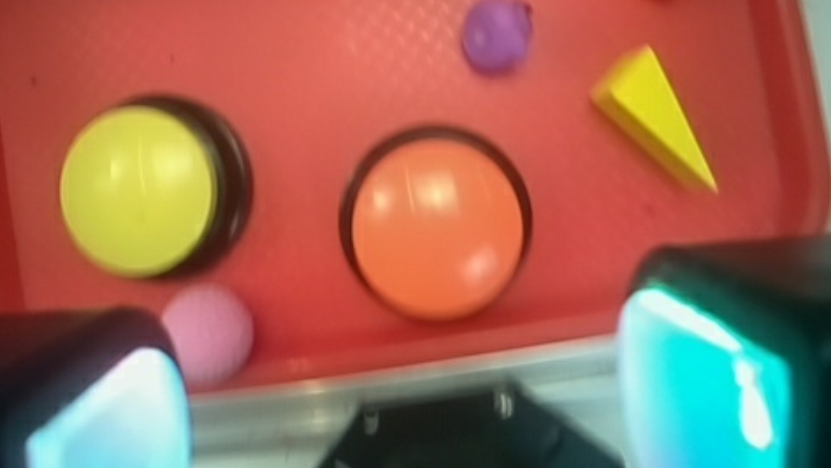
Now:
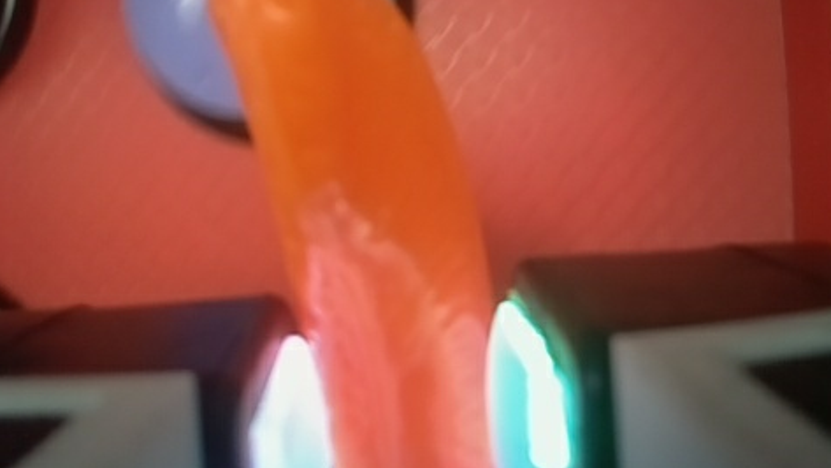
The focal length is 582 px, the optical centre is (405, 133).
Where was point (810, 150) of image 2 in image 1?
out of view
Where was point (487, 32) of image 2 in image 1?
out of view
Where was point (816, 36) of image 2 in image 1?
out of view
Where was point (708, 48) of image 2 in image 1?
out of view
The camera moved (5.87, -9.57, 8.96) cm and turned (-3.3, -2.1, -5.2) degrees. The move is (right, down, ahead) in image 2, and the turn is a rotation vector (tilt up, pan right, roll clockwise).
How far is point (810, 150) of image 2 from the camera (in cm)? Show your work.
Match in image 1: out of view, so can't triangulate
Depth by eye ≈ 17.9 cm
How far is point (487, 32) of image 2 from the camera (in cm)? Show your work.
Match in image 1: out of view, so can't triangulate
Depth by eye ≈ 18.5 cm
